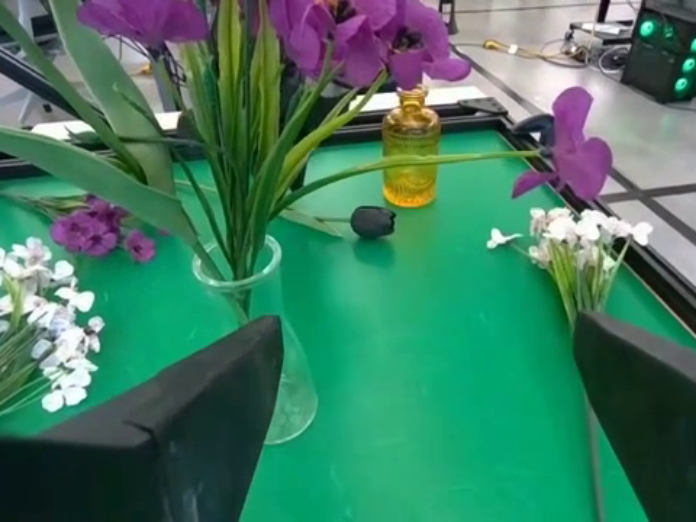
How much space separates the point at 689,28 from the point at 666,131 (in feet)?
2.26

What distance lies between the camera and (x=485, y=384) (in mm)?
358

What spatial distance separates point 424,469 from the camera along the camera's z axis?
310 millimetres

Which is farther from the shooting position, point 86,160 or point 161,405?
point 86,160

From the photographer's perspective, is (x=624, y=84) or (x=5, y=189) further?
(x=624, y=84)

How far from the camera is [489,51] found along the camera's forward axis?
3828mm

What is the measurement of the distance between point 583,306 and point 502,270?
0.09 metres

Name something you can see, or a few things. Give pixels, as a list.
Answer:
- amber glass vase [409,148]

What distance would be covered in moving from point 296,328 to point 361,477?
0.15 m

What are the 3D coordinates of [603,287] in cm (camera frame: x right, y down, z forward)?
(22.4, 2.4, 39.7)

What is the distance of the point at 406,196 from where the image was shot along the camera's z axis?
0.55m

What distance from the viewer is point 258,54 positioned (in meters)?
0.19

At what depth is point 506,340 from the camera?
392 mm

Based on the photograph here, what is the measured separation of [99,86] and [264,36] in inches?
2.58

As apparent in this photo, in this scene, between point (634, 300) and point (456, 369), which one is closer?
point (456, 369)

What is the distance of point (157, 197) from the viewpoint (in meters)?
0.18

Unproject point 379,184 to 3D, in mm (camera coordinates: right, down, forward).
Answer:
(41, -97, 601)

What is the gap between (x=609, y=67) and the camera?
3.37m
